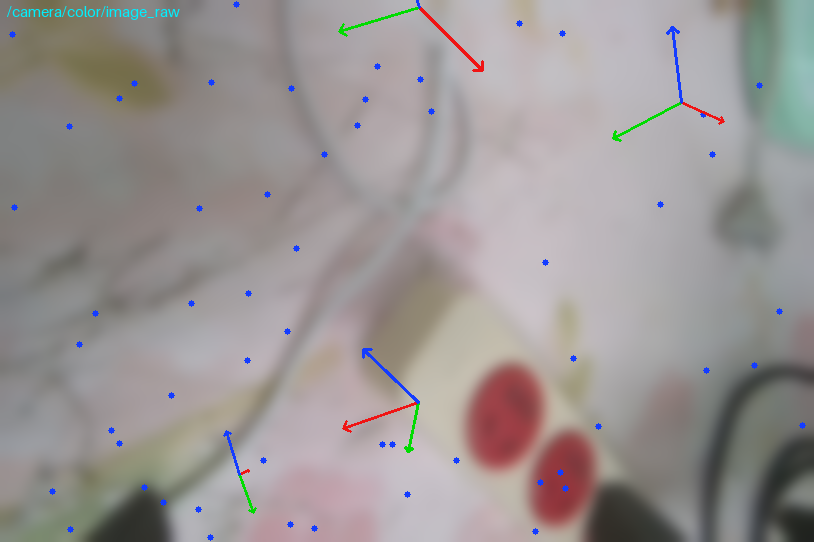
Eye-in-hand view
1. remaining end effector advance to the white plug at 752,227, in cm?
19.3
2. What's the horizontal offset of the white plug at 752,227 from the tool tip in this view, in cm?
right by 21.9
